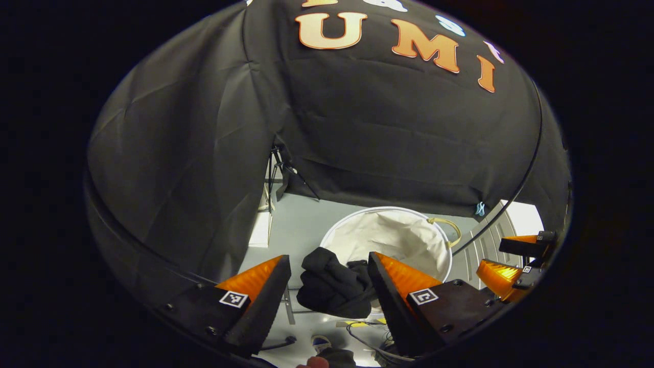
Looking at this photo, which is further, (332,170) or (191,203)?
(332,170)

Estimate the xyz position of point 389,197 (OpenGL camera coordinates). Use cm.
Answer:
(44.5, -8.9, -109.3)

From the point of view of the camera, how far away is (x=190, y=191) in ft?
1.64

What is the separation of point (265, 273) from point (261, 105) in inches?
34.61

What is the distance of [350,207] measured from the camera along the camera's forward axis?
1.11 meters

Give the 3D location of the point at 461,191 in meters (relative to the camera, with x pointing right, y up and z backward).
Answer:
(0.890, -0.041, -0.803)

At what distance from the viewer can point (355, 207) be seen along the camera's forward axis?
3.638ft

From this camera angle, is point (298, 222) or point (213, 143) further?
point (298, 222)

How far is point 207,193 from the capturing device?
1.951ft

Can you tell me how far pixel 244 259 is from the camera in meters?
0.80

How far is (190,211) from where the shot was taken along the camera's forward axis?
505 mm

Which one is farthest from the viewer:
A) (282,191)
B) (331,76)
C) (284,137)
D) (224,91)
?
(282,191)

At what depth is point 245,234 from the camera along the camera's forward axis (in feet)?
2.86

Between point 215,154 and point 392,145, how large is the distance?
2.964ft

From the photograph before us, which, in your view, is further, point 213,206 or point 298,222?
point 298,222

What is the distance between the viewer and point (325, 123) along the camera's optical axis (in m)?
0.84

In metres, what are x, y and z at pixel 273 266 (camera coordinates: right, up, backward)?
(-0.047, -0.081, -0.124)

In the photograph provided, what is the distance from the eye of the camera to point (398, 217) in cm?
56.2

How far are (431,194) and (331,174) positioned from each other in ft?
2.32

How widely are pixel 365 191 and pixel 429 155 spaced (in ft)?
1.69

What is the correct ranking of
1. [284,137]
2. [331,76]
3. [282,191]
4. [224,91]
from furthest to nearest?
[282,191], [284,137], [331,76], [224,91]

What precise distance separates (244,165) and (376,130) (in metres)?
0.73

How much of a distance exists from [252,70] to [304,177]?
0.80 meters
